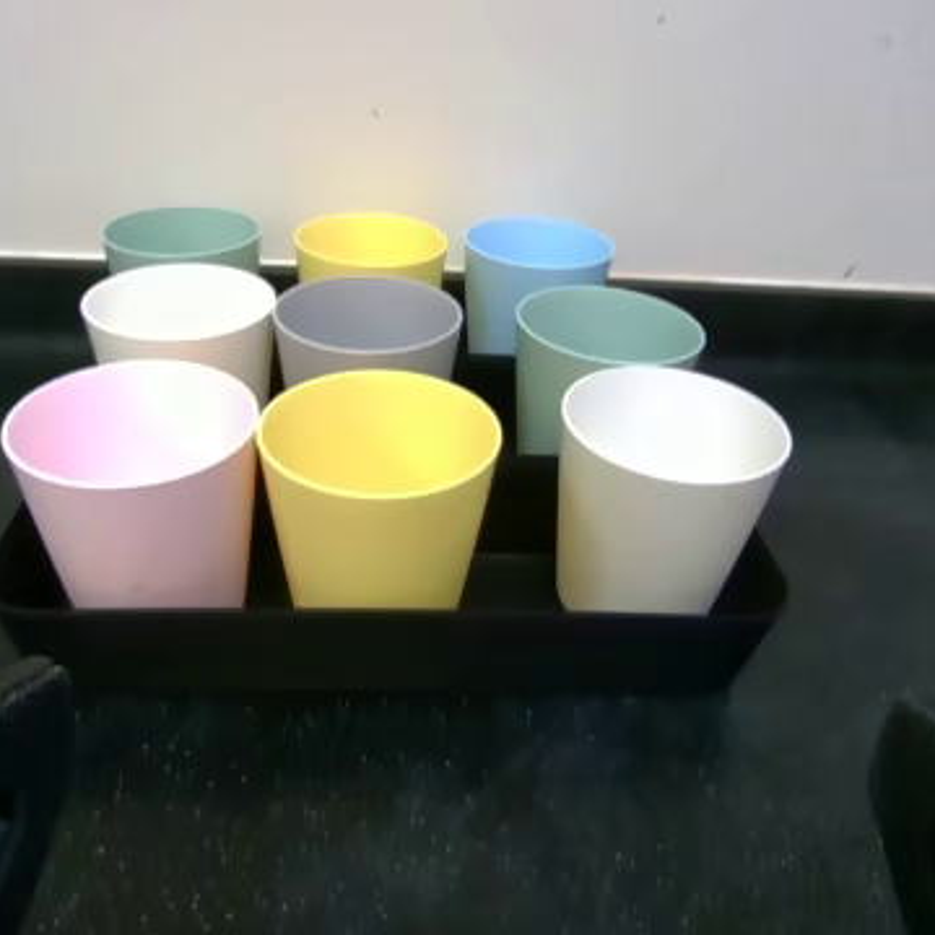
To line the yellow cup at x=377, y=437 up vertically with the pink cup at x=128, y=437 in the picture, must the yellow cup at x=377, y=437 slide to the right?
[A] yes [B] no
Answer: [B]
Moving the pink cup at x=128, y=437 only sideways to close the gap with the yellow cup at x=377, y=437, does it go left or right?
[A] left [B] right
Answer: [B]
